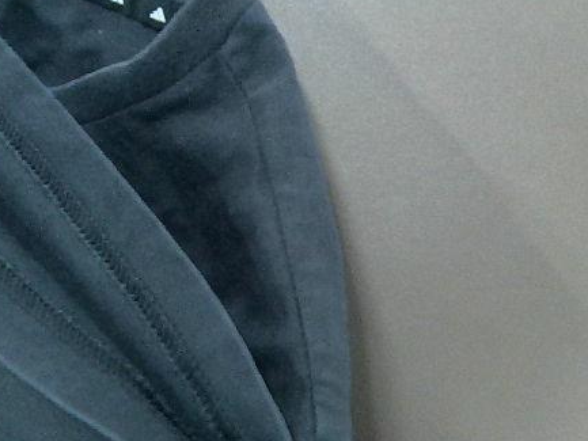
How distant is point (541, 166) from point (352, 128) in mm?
59

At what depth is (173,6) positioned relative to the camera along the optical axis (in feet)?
0.715

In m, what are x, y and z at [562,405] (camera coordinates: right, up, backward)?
(0.082, -0.057, -0.198)

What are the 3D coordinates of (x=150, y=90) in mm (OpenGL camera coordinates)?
(-49, 45, -214)

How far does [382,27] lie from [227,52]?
5.2cm

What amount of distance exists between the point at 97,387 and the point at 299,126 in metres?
0.105

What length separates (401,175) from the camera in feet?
0.680

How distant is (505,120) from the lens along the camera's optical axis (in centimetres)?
20.4

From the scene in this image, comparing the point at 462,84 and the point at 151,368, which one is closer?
the point at 151,368

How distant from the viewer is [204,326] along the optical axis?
0.185 m

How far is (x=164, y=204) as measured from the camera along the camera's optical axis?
0.213m

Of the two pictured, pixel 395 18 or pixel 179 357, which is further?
pixel 395 18

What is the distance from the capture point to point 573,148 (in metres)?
0.202

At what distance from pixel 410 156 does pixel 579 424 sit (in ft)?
0.318

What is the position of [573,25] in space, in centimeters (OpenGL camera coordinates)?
(8.6, 6.0, -20.4)

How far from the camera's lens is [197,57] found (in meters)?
0.214

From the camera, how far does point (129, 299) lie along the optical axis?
18.6 centimetres

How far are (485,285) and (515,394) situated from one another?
0.114 feet

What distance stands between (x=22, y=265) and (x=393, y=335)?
0.393ft

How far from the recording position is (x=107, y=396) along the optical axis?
183 millimetres
